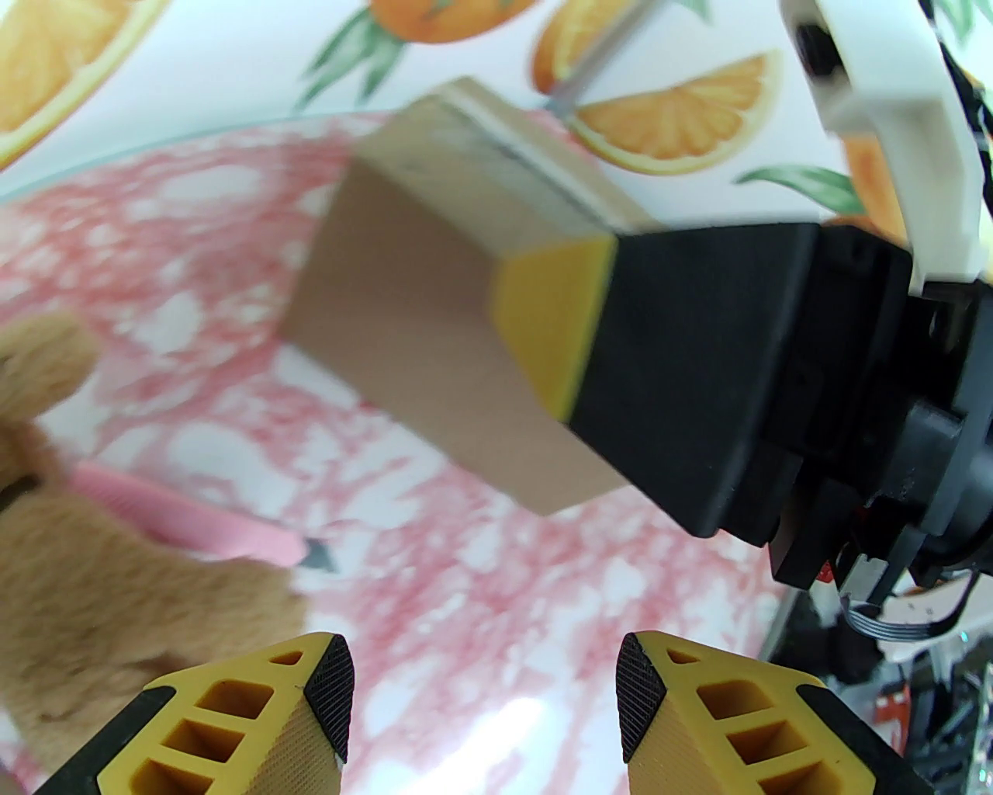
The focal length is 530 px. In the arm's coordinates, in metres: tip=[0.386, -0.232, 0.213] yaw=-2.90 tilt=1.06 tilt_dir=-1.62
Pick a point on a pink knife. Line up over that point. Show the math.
Pink knife: at (194, 529)
Spot straight below the gripper: (284, 648)
Offset right in the image ≈ -0.058 m
Offset up in the image ≈ 0.058 m
Image right, in the arm's axes = (cos(yaw), sin(yaw)) = (cos(-2.90), sin(-2.90)) = (-0.971, -0.239)
Image up, in the arm's axes = (-sin(yaw), cos(yaw)) = (0.239, -0.971)
Move = offset right × image right + offset up × image up = -0.058 × (-0.971, -0.239) + 0.058 × (0.239, -0.971) = (0.070, -0.042) m
Goal = tip + move = (0.386, -0.232) + (0.070, -0.042) = (0.456, -0.274) m
Distance to move = √(0.070² + (-0.042)²) = 0.082 m
Already lined up (within 0.02 m)? 0.082 ≥ 0.02, so no
